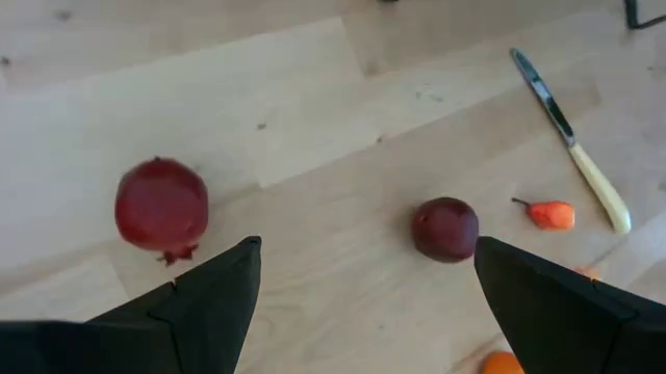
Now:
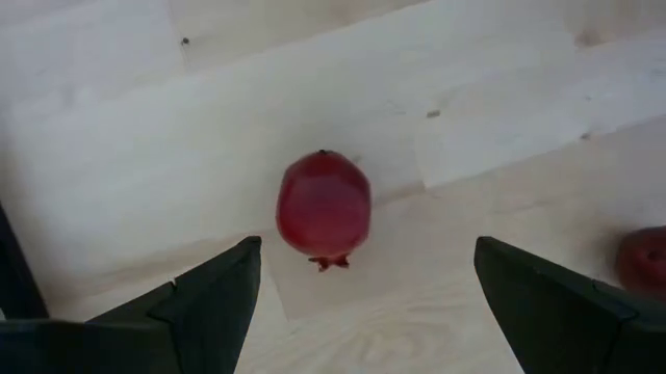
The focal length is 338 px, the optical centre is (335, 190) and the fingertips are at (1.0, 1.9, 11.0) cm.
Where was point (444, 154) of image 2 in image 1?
[274, 157]
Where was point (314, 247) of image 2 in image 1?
[153, 243]
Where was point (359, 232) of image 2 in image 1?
[196, 224]
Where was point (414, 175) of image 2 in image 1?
[251, 175]
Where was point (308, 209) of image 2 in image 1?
[145, 208]
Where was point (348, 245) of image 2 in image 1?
[185, 239]
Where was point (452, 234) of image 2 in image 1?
[287, 223]
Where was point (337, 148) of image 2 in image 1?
[176, 155]
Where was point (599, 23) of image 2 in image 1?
[378, 59]
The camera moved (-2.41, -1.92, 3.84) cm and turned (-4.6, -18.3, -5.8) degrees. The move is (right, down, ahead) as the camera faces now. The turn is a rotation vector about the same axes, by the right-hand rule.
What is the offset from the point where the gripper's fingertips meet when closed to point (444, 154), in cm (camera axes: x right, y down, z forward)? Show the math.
Same point in image 1: (274, 157)
Lens distortion: small
Without the rotation = (274, 157) rotated by (4.6, 18.3, 5.8) degrees = (388, 129)
Parallax in x = 388 - 444 = -56 px
Pixels from centre = 388 - 335 = 53 px
Depth = (focal length · move right - pixels from centre · move ahead) / parallax = (338 · (-2.41) - 53 · 3.84) / (-56) = (-814.58 - 203.52) / (-56) = -1018.1 / (-56) = 18.2 cm
Right of the camera = (x - centre x) · depth / focal length = (444 - 335) · 18.2 / 338 = 5.9 cm
Down from the camera = (y - centre y) · depth / focal length = (154 - 190) · 18.2 / 338 = -1.9 cm
Offset = (right, down, depth) - fingertips = (5.9, -1.9, 18.2) - (1.0, 1.9, 11.0) = (4.9, -3.8, 7.2) cm
Between the fingers? no
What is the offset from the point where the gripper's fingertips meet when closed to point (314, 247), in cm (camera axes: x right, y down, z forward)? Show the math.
Same point in image 1: (153, 243)
Lens distortion: small
Without the rotation = (153, 243) rotated by (4.6, 18.3, 5.8) degrees = (274, 200)
Parallax in y = 200 - 247 = -47 px
Pixels from centre = 200 - 190 = 10 px
Depth = (focal length · move down - pixels from centre · move ahead) / parallax = (338 · (-1.92) - 10 · 3.84) / (-47) = (-648.96 - 38.4) / (-47) = -687.36 / (-47) = 14.6 cm
Right of the camera = (x - centre x) · depth / focal length = (314 - 335) · 14.6 / 338 = -0.9 cm
Down from the camera = (y - centre y) · depth / focal length = (247 - 190) · 14.6 / 338 = 2.5 cm
Offset = (right, down, depth) - fingertips = (-0.9, 2.5, 14.6) - (1.0, 1.9, 11.0) = (-1.9, 0.6, 3.6) cm
Between the fingers? no
